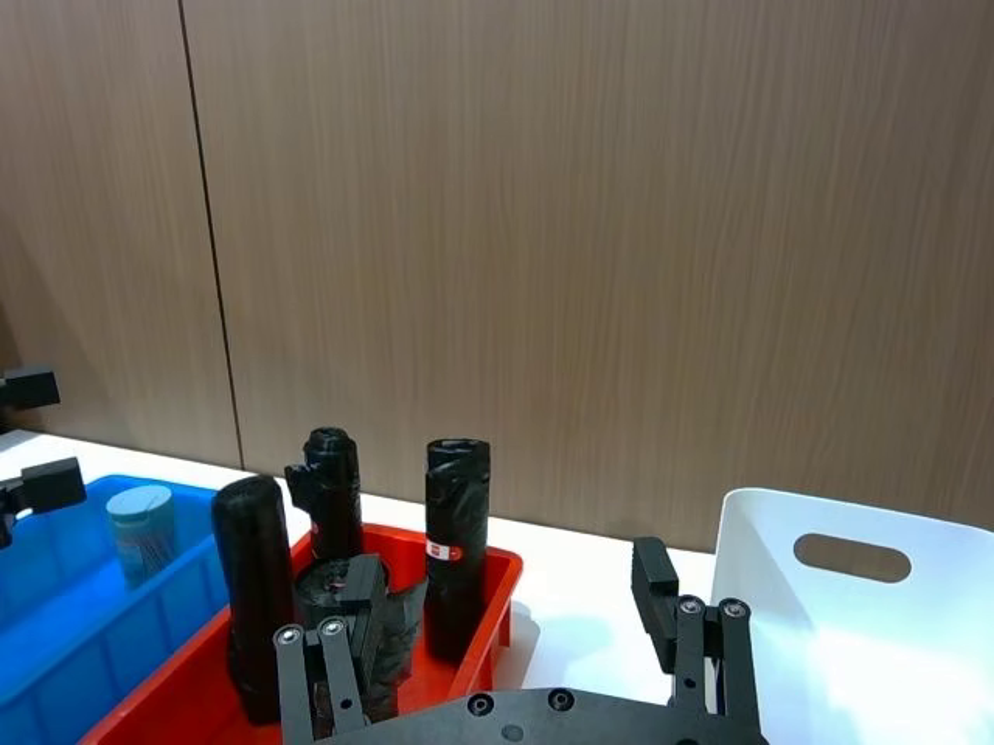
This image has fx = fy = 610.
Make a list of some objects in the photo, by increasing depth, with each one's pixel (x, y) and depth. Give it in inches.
- black wrapped bottle: [247, 516]; 14.1 in
- red plastic bin: [191, 699]; 14.5 in
- blue plastic bin: [75, 640]; 14.8 in
- black wrapped bottle: [457, 471]; 16.5 in
- black wrapped bottle: [326, 486]; 17.6 in
- white plastic bin: [839, 660]; 17.9 in

